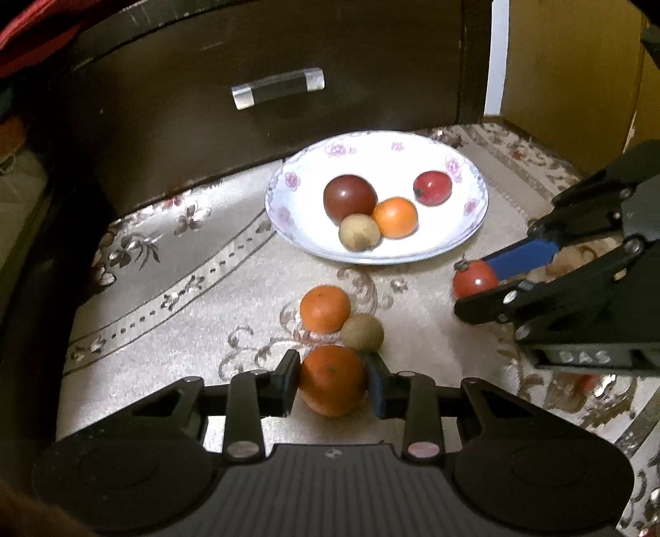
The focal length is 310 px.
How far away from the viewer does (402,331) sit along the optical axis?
18.8 centimetres

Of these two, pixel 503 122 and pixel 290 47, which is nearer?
pixel 290 47

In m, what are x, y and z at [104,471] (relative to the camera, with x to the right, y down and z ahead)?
(-0.048, 0.039, 0.042)

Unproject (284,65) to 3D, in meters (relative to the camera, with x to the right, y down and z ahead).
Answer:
(-0.046, -0.216, 0.241)

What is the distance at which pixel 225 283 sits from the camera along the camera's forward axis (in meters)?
0.226

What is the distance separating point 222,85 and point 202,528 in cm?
32.0

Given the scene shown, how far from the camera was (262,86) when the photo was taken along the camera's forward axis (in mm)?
237

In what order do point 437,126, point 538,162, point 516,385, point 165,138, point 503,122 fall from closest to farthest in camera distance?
1. point 516,385
2. point 165,138
3. point 538,162
4. point 437,126
5. point 503,122

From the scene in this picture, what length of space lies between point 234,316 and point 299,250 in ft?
0.241

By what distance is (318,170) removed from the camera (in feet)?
0.920

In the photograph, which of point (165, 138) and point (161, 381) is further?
point (165, 138)

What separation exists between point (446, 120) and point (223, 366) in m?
0.374

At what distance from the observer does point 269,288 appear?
21.9 cm

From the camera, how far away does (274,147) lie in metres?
0.308

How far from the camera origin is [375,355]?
0.140 m

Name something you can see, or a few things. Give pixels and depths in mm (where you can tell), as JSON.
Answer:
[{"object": "brown round fruit", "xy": [359, 232], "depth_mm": 205}, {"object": "dark red tomato", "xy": [350, 197], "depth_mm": 214}, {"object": "white floral plate", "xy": [470, 223], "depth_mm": 197}, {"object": "clear handle", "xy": [277, 88]}, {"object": "yellow panel", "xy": [569, 74]}]

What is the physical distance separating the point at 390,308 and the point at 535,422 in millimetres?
140

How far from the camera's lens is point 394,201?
21.2cm
